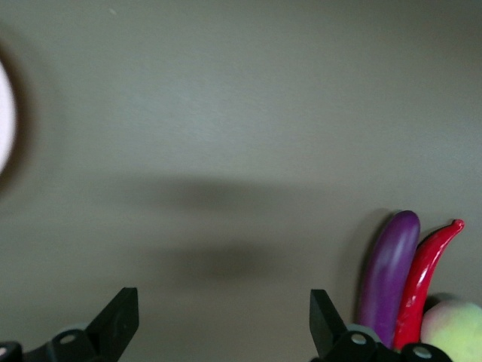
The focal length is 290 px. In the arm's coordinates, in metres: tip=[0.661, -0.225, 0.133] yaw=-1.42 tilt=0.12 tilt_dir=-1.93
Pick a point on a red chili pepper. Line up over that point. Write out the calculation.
Red chili pepper: at (429, 252)
Spot straight below the gripper: (219, 225)
Gap right in the picture: about 0.228 m
Gap up in the picture: about -0.037 m
Picture right, in the arm's axes = (cos(yaw), sin(yaw)) = (cos(-1.42), sin(-1.42)) = (0.150, -0.989)
Picture up, in the arm's axes = (-sin(yaw), cos(yaw)) = (0.989, 0.150)
Move = gap right * picture right + gap up * picture up = 0.228 * (0.150, -0.989) + (-0.037) * (0.989, 0.150) = (-0.002, -0.231) m
New position = tip + move = (0.661, -0.225) + (-0.002, -0.231) = (0.659, -0.456) m
Length of the move = sqrt((-0.002)^2 + (-0.231)^2) = 0.231 m
Lined up before moving (within 0.02 m)? 0.231 >= 0.02, so no
